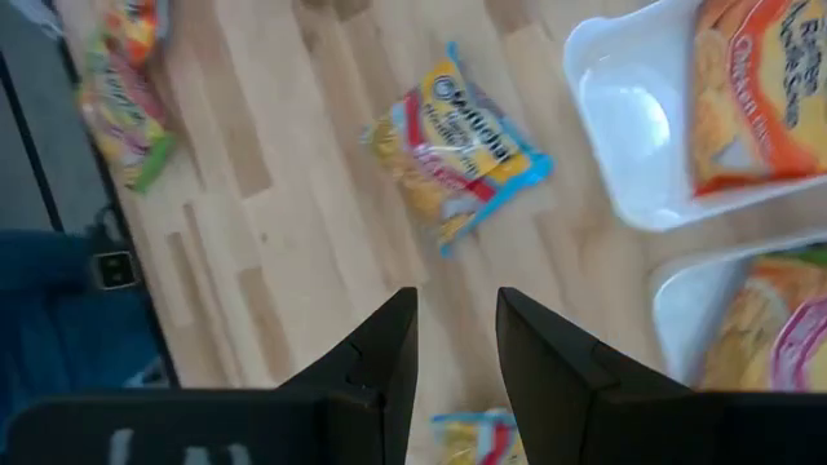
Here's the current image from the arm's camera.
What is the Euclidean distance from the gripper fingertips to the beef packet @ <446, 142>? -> 9.8 inches
